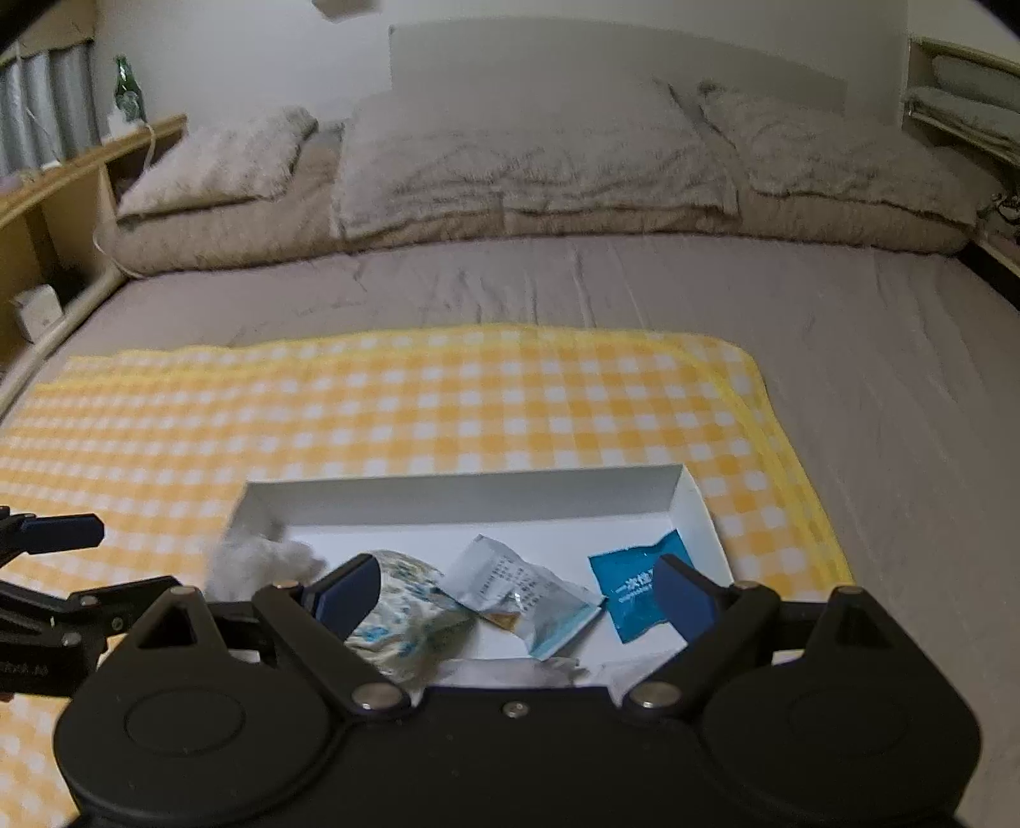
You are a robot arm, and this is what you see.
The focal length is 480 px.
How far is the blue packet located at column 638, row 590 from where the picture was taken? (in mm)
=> About 280 millimeters
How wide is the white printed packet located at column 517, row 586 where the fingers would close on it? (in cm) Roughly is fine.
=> About 5 centimeters
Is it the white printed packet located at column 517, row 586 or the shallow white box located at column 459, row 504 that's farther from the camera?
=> The shallow white box
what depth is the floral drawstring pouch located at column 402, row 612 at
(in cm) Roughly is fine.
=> About 25 centimeters
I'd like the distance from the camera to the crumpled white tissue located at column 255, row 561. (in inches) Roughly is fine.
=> About 10 inches
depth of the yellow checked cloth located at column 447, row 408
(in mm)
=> About 434 millimeters
